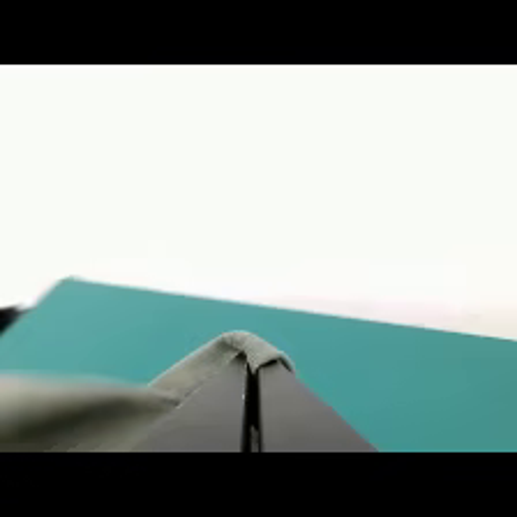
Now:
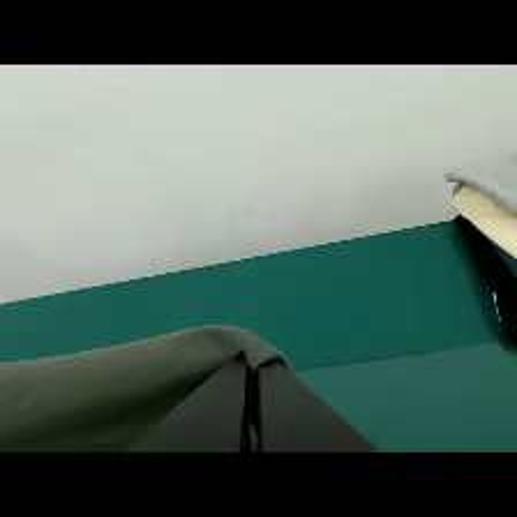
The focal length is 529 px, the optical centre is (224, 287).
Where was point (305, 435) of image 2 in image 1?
on the gripper
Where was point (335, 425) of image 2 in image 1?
on the gripper
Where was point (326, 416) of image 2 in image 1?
on the gripper
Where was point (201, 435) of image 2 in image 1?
on the gripper
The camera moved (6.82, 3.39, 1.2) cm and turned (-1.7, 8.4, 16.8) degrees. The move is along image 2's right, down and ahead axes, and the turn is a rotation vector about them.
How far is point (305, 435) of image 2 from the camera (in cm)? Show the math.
Same point in image 1: it moves with the camera, so can't triangulate
Depth: about 10.9 cm
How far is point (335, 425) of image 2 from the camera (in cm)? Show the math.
Same point in image 1: it moves with the camera, so can't triangulate
Depth: about 11.2 cm
